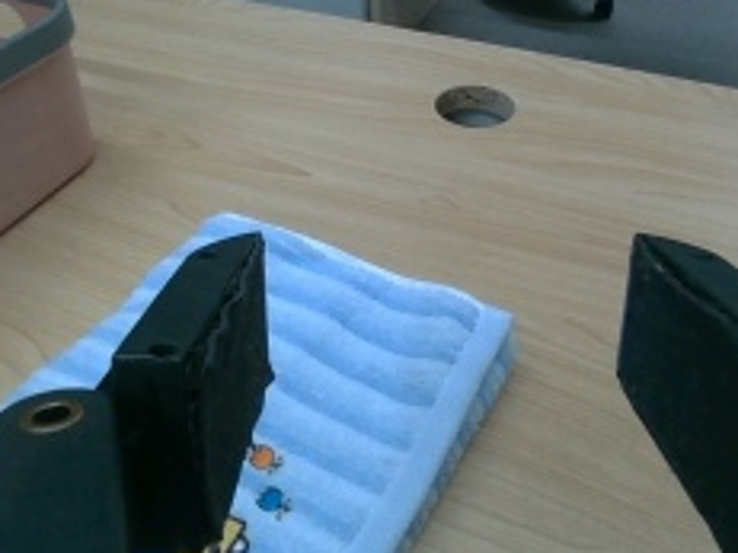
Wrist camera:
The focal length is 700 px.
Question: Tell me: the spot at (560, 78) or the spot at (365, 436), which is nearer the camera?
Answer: spot at (365, 436)

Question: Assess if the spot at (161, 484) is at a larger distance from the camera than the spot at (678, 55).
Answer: Nope

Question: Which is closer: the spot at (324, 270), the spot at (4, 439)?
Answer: spot at (4, 439)

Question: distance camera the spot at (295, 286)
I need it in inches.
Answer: 11.7

